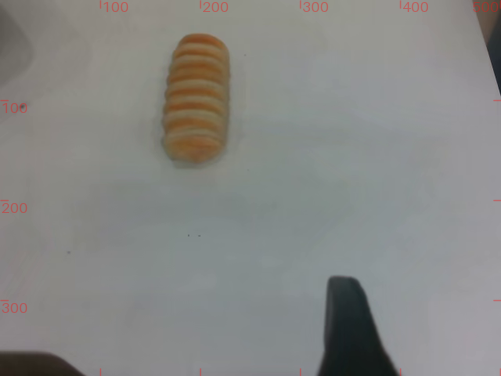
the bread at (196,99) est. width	7 cm
